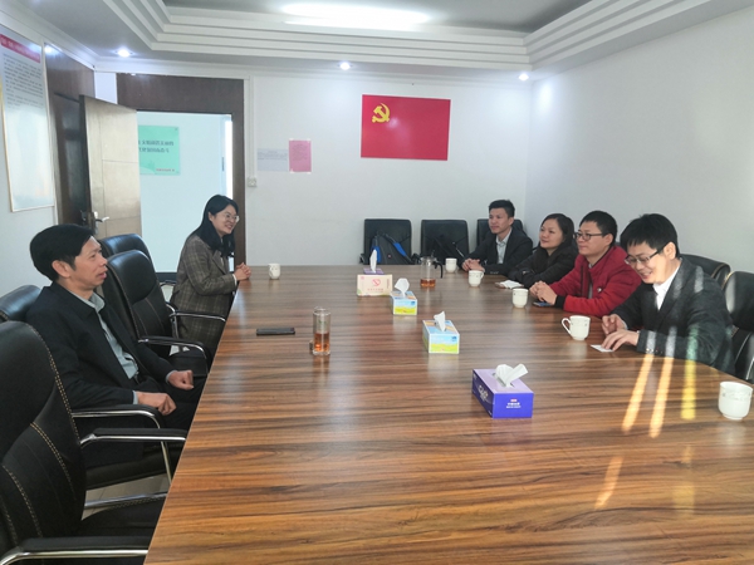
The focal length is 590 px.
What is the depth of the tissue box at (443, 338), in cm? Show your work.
Edge pixels: (422, 336), (459, 336)
Physical size ≈ 15.3 cm
Apparent size = 459 − 422 = 37 px
Distance from the camera = focal length × physical size ÷ apparent size = 590 × 15.3 ÷ 37 = 244.0 cm
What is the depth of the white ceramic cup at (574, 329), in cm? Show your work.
Edge pixels: (561, 323), (590, 323)
Physical size ≈ 12.7 cm
Apparent size = 590 − 561 = 29 px
Distance from the camera = focal length × physical size ÷ apparent size = 590 × 12.7 ÷ 29 = 258.4 cm
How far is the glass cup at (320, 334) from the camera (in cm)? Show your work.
Edge pixels: (321, 307), (320, 355)
Physical size ≈ 18.0 cm
Apparent size = √((321 − 320)² + (355 − 307)²) = 48 px
Distance from the camera = focal length × physical size ÷ apparent size = 590 × 18.0 ÷ 48 = 221.2 cm
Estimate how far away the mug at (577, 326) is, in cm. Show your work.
Edge pixels: (560, 323), (590, 323)
Physical size ≈ 12.8 cm
Apparent size = 590 − 560 = 30 px
Distance from the camera = focal length × physical size ÷ apparent size = 590 × 12.8 ÷ 30 = 251.7 cm
